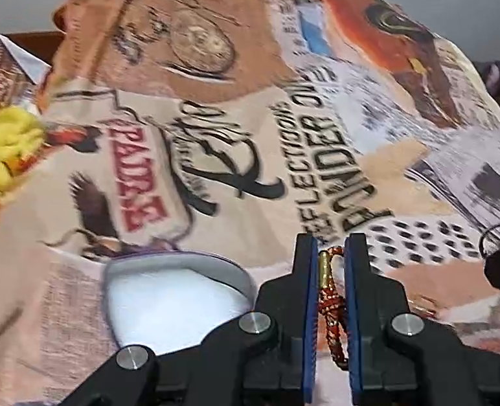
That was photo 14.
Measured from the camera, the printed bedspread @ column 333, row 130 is 42.1 cm away.
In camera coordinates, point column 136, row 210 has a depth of 32.7 cm.
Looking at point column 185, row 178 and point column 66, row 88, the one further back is point column 66, row 88.
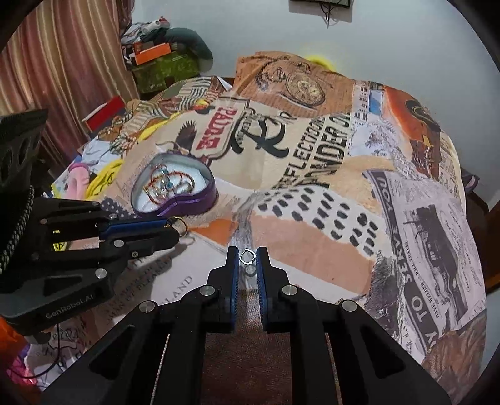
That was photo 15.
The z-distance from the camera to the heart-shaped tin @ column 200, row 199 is 20.8 cm.
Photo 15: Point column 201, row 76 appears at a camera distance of 151.4 cm.
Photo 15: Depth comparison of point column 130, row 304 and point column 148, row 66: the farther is point column 148, row 66.
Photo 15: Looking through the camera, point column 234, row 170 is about 26.2 cm away.
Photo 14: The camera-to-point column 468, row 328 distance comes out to 22.7 cm.
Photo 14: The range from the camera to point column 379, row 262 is 26.6 cm.
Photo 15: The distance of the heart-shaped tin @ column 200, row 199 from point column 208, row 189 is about 1.4 cm.
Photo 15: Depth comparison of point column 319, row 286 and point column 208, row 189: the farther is point column 208, row 189.
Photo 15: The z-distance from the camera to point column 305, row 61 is 52.4 cm.
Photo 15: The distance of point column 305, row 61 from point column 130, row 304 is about 78.3 cm.
